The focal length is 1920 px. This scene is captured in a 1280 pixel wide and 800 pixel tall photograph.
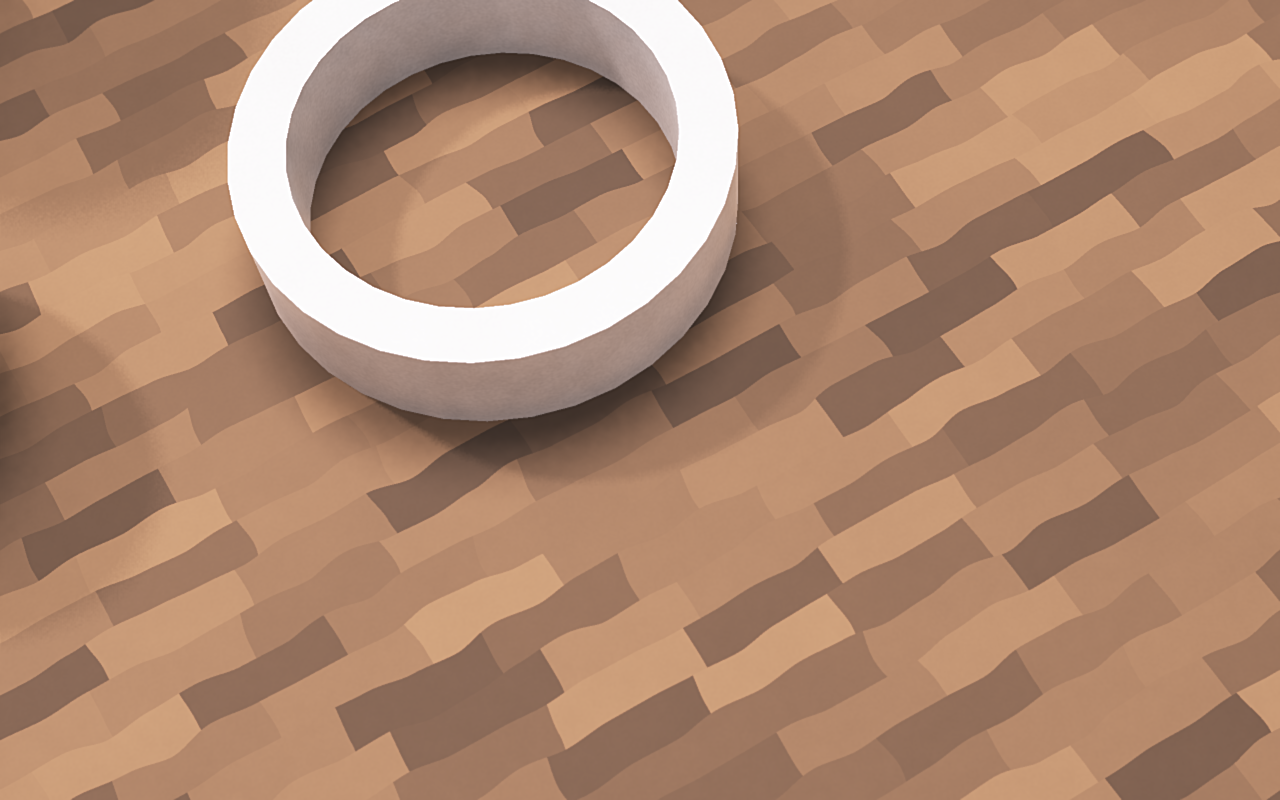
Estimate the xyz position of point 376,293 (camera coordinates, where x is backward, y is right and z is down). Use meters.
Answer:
(-0.354, -0.049, -0.020)

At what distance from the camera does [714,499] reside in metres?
0.36

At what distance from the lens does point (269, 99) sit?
37.5 centimetres

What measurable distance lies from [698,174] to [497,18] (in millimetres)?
64

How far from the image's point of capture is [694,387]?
14.53 inches

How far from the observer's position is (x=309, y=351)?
0.37 meters

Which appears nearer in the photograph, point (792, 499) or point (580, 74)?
point (792, 499)

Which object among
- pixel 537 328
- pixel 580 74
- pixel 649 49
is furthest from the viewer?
pixel 580 74

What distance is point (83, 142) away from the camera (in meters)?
0.40

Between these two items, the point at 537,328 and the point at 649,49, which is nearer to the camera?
the point at 537,328

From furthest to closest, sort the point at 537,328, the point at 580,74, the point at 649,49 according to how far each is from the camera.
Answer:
the point at 580,74
the point at 649,49
the point at 537,328

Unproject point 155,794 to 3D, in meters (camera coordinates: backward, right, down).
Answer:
(-0.338, -0.085, 0.069)

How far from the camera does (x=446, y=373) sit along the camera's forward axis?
1.152ft

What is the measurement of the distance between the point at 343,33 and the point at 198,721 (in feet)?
0.45

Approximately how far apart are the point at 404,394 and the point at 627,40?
85mm

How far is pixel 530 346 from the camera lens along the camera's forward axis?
0.35m

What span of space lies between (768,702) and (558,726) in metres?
0.04

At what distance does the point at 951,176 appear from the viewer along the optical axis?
0.39m

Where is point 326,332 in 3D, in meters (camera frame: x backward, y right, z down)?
(-0.355, -0.058, -0.012)

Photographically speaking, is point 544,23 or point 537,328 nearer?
point 537,328

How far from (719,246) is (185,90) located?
0.12m

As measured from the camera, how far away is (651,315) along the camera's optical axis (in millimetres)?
356

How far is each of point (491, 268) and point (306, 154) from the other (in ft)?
0.14
